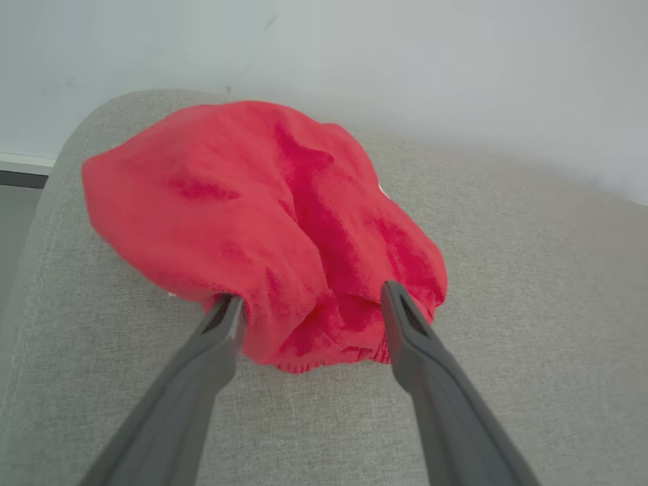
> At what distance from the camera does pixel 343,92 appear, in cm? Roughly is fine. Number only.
43
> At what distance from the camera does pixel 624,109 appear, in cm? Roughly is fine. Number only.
46
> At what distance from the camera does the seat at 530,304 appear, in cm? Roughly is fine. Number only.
24
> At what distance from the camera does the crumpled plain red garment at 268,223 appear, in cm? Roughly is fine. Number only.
12
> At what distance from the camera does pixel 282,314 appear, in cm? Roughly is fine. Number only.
12
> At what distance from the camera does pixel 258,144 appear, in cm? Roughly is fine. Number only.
16
